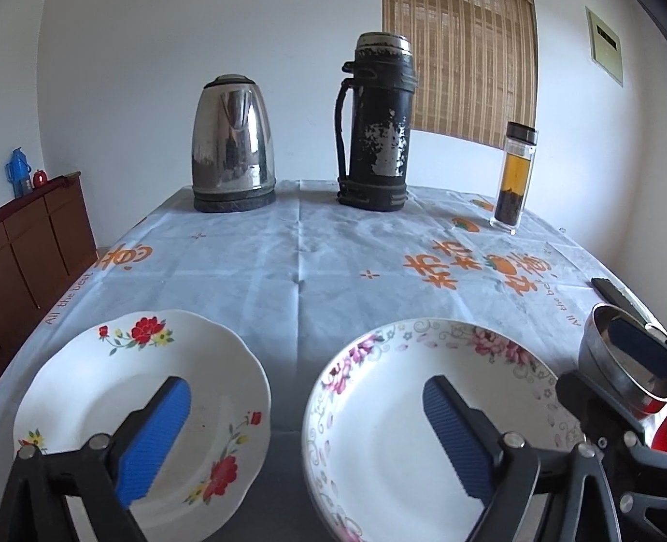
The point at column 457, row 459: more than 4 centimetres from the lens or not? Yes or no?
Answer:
Yes.
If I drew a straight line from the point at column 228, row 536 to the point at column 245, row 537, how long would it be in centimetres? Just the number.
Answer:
0.9
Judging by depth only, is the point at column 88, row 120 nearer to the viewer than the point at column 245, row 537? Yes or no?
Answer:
No.
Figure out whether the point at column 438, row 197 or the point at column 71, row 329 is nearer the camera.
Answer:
point at column 71, row 329
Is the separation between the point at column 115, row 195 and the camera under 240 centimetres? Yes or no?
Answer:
Yes.
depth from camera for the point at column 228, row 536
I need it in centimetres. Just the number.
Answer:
9.4
